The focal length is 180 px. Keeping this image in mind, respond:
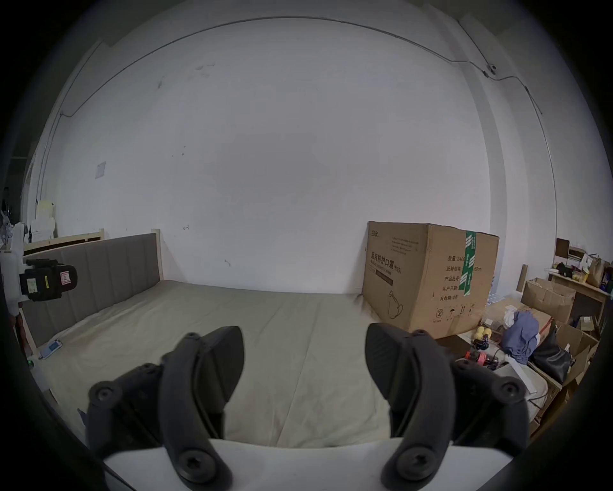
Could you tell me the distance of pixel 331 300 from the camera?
41.88 inches

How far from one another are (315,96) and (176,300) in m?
1.60

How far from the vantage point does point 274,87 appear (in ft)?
3.22

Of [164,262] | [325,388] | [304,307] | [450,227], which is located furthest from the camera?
[164,262]

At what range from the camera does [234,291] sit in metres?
1.08

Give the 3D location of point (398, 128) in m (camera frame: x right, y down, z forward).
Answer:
(0.679, -0.865, 1.048)

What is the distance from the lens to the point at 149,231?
1.08 m

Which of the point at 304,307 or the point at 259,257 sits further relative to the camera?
the point at 259,257

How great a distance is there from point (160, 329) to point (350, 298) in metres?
1.05

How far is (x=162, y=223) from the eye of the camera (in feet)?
3.55

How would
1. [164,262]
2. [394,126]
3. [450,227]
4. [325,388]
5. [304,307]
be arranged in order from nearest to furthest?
[325,388]
[450,227]
[304,307]
[394,126]
[164,262]

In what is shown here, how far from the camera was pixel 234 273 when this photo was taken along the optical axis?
1.16 m

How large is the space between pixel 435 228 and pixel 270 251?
92.3 centimetres

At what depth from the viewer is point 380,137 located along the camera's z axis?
105.9 cm

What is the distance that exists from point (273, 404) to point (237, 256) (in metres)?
0.94

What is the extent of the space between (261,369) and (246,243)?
812 millimetres

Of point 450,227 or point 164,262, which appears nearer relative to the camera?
point 450,227

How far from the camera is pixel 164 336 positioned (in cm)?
51.6

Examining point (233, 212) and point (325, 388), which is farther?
point (233, 212)

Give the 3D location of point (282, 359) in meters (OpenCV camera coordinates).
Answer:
(-0.082, 0.384, 0.536)

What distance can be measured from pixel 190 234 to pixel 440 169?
1.94m

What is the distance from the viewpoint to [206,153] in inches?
40.68

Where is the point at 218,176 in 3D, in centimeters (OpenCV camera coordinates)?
(-58.5, -46.1, 106.4)
